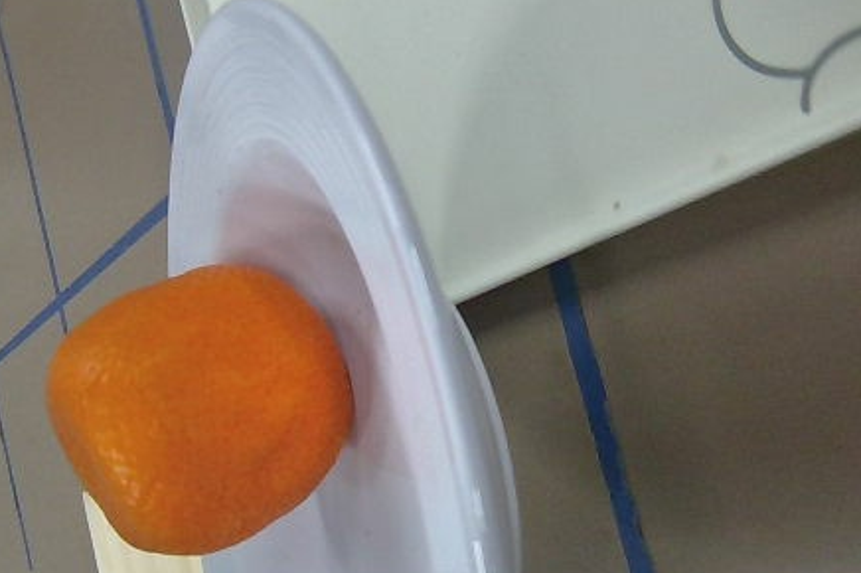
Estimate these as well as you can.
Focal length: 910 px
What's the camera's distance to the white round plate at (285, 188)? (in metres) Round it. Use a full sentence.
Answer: In camera coordinates, the white round plate at (285, 188) has a depth of 0.22 m.
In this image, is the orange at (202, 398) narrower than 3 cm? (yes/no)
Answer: no
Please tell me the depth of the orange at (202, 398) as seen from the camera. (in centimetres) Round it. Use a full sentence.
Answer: Along the camera's viewing axis, the orange at (202, 398) is 21 cm out.
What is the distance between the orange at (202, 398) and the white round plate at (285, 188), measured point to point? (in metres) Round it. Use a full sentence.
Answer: From the orange at (202, 398) to the white round plate at (285, 188) it is 0.05 m.
